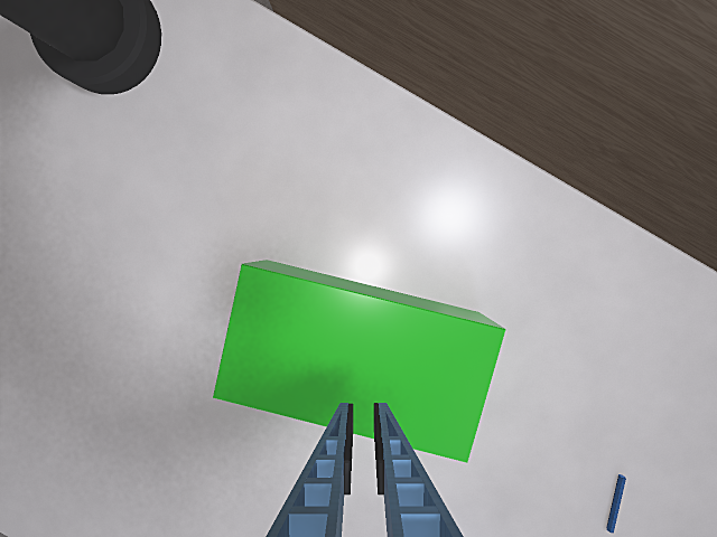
> What's the image-vertical offset of the box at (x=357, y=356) from the gripper's line in the wrist camera in millimetres? Return JSON. Positive means up.
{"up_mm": 1}
> How far must the end effector travel sideways and vertically to aim directly at the driver bit in millimetres? Return JSON. Count right and up as positive.
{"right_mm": 205, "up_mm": -137}
> How far should the fingers shift up or down, in the wrist frame, to be in line with the surface at (x=138, y=110) in millimetres? Return JSON. Count up as positive.
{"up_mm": 180}
> How far left/right must the TCP travel to sit in line with the box in millimetres? Return JSON. Use signs: + is right.
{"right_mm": -3}
> In this wrist-cam shot, is the surface at (x=63, y=159) on the left or the right side of the fingers? Return JSON.
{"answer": "left"}
> camera to the box distance pls
(in millimetres) Return JSON.
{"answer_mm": 215}
